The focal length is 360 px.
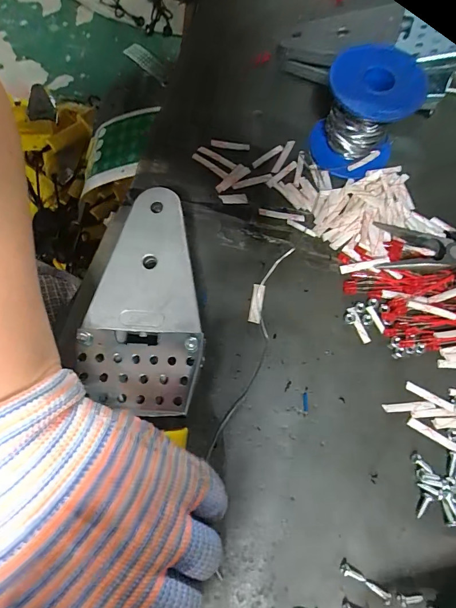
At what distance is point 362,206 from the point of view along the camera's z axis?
0.267 meters

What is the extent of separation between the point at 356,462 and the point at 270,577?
0.079m

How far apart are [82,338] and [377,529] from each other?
200 millimetres

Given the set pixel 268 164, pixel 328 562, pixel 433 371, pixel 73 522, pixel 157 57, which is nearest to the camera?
pixel 73 522

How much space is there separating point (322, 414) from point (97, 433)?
0.451 feet

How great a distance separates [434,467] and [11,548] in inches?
8.65

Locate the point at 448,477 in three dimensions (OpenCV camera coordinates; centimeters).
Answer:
(13.2, 10.3, 21.5)

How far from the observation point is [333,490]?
8.37 inches

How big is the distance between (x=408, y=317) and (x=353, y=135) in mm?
137

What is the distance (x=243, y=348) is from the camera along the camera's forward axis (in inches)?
9.29

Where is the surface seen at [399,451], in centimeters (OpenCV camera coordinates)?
(10.4, 9.0, 22.0)

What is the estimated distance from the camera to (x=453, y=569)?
201mm

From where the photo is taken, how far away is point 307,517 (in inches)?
8.17

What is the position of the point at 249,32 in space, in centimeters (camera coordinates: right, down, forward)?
(2.1, -27.0, 35.8)

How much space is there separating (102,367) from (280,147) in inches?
8.57

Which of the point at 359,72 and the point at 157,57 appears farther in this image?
the point at 157,57

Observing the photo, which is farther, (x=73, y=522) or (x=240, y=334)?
(x=240, y=334)

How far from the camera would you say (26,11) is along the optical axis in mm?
1399

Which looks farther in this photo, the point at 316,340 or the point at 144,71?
the point at 144,71

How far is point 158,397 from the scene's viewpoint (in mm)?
193

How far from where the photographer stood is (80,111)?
0.958m

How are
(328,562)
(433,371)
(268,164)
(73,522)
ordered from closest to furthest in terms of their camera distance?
1. (73,522)
2. (328,562)
3. (433,371)
4. (268,164)

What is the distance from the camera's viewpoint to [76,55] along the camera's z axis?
1.410 metres
